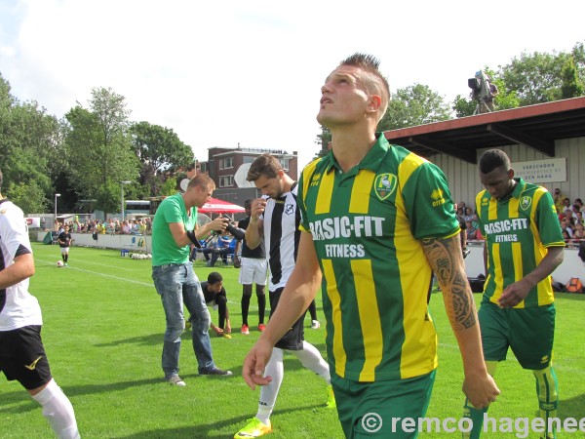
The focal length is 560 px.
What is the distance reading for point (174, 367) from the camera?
648 cm

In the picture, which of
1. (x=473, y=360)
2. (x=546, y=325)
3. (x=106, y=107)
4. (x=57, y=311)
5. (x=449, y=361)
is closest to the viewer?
(x=473, y=360)

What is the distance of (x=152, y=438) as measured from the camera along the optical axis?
4.77 metres

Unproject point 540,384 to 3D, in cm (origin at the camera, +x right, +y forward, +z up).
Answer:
(193, 432, -128)

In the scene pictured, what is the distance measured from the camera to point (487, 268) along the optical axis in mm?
4911

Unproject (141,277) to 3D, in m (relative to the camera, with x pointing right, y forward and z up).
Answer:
(-5.18, 19.06, -2.00)

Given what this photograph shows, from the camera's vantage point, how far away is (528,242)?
14.6 feet

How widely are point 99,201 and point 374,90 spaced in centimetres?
6473

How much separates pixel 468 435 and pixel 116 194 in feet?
204

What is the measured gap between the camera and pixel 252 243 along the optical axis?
17.9 ft

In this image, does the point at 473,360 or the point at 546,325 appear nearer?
the point at 473,360

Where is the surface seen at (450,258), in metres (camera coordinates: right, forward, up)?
(0.64, 2.26, -0.16)

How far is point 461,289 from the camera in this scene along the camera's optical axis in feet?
7.43

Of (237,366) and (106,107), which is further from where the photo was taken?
(106,107)

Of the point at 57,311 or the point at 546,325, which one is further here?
the point at 57,311

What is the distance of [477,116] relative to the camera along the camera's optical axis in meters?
17.9

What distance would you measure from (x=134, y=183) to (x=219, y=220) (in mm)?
73955

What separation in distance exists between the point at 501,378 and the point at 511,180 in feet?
9.40

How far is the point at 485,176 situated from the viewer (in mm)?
4562

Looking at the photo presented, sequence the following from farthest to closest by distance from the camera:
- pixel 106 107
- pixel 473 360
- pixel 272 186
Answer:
pixel 106 107 > pixel 272 186 > pixel 473 360

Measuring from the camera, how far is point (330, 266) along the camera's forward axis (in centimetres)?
248

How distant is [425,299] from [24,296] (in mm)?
2992

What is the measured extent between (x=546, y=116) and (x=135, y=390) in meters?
14.7
